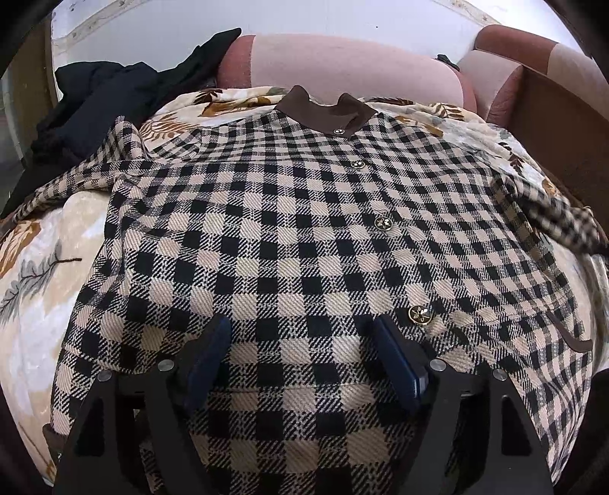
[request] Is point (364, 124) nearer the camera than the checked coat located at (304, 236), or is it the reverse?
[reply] The checked coat located at (304, 236).
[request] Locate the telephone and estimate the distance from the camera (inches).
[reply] No telephone in this image.
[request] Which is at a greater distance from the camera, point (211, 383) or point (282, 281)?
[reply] Point (282, 281).
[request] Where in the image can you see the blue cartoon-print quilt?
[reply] Blue cartoon-print quilt not visible.
